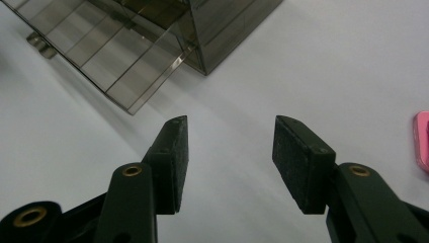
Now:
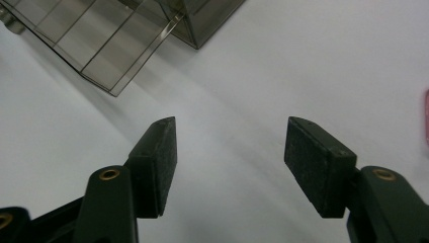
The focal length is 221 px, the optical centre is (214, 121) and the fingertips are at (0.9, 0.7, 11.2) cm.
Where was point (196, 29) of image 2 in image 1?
[206, 58]
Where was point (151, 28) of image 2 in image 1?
[166, 57]
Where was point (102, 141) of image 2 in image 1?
[115, 156]
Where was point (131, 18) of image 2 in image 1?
[150, 49]
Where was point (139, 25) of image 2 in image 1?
[156, 55]
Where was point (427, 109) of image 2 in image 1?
[415, 134]
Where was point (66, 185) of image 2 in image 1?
[78, 197]
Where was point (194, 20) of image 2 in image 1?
[205, 51]
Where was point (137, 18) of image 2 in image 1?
[155, 49]
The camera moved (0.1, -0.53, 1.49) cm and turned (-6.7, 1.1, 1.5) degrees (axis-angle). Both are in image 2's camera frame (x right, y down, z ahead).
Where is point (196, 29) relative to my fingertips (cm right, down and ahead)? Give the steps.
Same point in image 1: (206, 58)
Lens distortion: small
With the camera's turn undone = (206, 58) rotated by (6.7, -1.1, -1.5) degrees = (199, 29)
Disparity in x = 199 - 196 = 3 px, too small to triangulate
Estimated depth ≈ 16.8 cm
Right of the camera = (x - centre x) * depth / focal length = (196 - 214) * 16.8 / 221 = -1.4 cm
Down from the camera = (y - centre y) * depth / focal length = (29 - 121) * 16.8 / 221 = -7.0 cm
From the fingertips = (right, down, depth) - fingertips = (-1.4, -7.0, 16.8) - (0.9, 0.7, 11.2) = (-2.3, -7.7, 5.6) cm
Is that point where the fingertips would close? no
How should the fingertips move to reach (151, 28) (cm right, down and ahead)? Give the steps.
Same point in image 1: (166, 57)
Lens distortion: small
With the camera's turn undone = (166, 57) rotated by (6.7, -1.1, -1.5) degrees = (157, 29)
Disparity in x = 157 - 151 = 6 px, too small to triangulate
Estimated depth ≈ 14.2 cm
Right of the camera = (x - centre x) * depth / focal length = (151 - 214) * 14.2 / 221 = -4.0 cm
Down from the camera = (y - centre y) * depth / focal length = (28 - 121) * 14.2 / 221 = -6.0 cm
From the fingertips = (right, down, depth) - fingertips = (-4.0, -6.0, 14.2) - (0.9, 0.7, 11.2) = (-4.9, -6.7, 3.0) cm
Is that point where the fingertips would close? no
